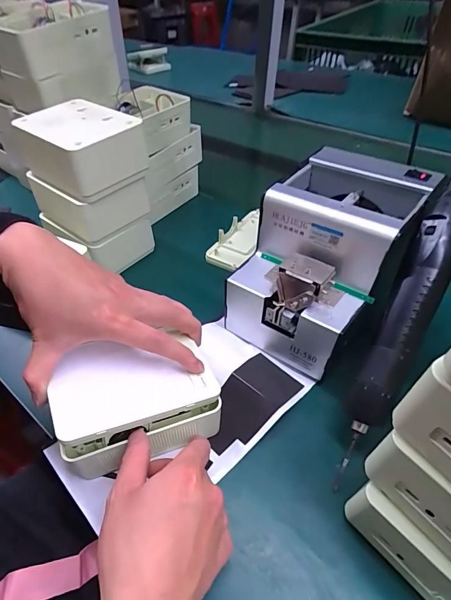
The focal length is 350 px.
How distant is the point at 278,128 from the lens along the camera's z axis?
37.80 inches

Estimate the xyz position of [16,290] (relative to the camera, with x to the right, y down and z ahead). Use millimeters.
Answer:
(-156, -5, 248)

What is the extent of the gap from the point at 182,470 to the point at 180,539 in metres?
0.043

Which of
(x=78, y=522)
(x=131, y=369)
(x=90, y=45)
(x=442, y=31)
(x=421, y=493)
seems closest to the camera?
(x=421, y=493)

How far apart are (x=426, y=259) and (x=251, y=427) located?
0.666ft

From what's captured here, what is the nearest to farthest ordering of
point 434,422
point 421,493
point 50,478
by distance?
point 434,422, point 421,493, point 50,478

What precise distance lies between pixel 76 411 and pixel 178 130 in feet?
1.509

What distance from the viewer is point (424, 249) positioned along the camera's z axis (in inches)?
12.37

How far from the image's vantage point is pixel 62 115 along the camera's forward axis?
445mm

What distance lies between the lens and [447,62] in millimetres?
846

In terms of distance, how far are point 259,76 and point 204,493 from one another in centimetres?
97.4

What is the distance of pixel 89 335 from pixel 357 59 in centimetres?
164.9

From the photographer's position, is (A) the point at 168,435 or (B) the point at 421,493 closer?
(B) the point at 421,493

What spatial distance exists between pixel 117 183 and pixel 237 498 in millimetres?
369

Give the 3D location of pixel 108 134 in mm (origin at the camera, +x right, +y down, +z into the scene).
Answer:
(-132, -177, 410)

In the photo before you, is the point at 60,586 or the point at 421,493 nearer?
the point at 421,493

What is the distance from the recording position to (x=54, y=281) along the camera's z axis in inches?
9.68

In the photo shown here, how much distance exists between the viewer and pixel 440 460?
0.193m

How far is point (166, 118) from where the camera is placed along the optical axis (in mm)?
539

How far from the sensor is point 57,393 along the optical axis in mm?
259

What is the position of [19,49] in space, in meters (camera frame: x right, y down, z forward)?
(-0.258, -0.301, 0.463)

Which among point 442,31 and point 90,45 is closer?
point 90,45

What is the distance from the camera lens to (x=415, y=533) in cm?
22.0
